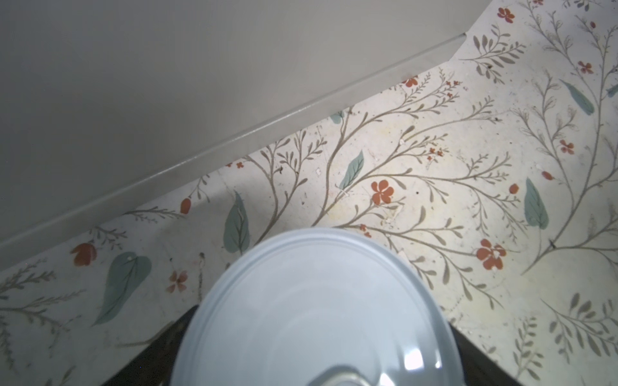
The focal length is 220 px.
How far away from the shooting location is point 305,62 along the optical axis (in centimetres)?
9.5

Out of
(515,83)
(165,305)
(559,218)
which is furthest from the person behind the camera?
(515,83)

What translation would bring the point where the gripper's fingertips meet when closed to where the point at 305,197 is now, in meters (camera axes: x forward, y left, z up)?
(0.038, 0.001, 0.048)

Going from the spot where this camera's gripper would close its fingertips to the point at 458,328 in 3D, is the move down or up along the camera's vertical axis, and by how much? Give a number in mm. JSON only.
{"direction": "down", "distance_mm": 20}

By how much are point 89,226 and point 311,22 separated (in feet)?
0.465

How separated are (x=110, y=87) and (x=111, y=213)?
78 mm

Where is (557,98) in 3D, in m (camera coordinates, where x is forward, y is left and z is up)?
(0.175, -0.201, 0.072)

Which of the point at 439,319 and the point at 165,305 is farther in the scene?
the point at 165,305

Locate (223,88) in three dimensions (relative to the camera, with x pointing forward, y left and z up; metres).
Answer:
(0.084, 0.033, 0.038)

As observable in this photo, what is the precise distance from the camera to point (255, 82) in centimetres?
9.0

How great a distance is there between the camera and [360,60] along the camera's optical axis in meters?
0.115

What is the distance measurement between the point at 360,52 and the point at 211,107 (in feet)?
0.253

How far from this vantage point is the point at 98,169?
86 millimetres

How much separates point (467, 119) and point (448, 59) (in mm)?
50

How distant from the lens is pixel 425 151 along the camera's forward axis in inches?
5.88

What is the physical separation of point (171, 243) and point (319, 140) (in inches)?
4.07

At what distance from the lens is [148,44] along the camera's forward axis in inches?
2.31

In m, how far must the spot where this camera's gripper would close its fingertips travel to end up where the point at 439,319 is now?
0.052

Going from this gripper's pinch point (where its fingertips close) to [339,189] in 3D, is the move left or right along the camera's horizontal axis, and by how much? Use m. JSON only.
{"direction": "right", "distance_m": 0.019}

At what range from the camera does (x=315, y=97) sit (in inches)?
4.86

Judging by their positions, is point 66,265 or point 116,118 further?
point 66,265

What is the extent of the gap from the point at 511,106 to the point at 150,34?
22.9cm

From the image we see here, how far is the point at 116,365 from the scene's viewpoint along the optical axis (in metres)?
0.101

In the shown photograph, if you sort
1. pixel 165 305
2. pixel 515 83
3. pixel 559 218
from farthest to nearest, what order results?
pixel 515 83, pixel 559 218, pixel 165 305

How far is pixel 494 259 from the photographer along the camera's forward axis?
0.438ft

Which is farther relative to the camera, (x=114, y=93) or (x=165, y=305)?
(x=165, y=305)

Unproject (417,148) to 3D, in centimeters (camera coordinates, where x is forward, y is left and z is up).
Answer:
(14.9, -7.4, 2.9)
